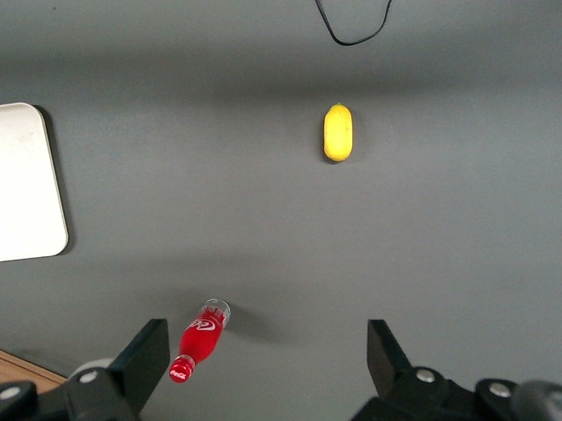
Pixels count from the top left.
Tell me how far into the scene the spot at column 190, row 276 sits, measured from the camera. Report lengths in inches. 23.7
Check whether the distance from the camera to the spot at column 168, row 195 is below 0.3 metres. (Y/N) N
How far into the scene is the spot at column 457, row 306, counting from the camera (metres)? 0.600
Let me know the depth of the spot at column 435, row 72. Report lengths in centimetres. 54.3
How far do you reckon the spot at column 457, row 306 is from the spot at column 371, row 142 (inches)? 12.5
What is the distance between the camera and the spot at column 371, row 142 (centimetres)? 56.0
